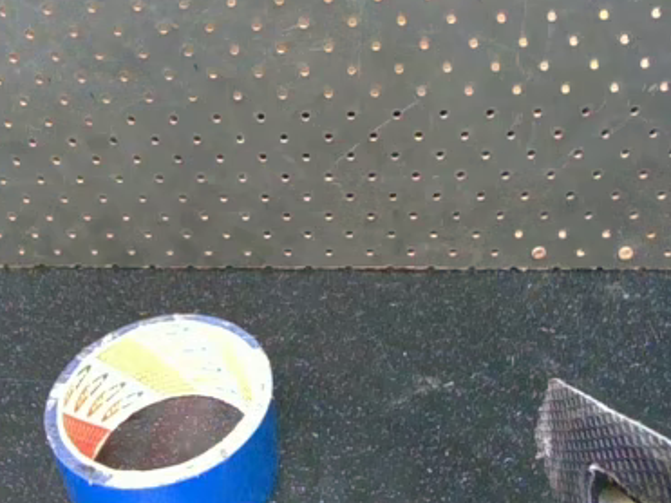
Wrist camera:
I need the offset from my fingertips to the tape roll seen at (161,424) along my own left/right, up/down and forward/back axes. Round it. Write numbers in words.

left by five centimetres / down by sixteen centimetres / forward by thirteen centimetres

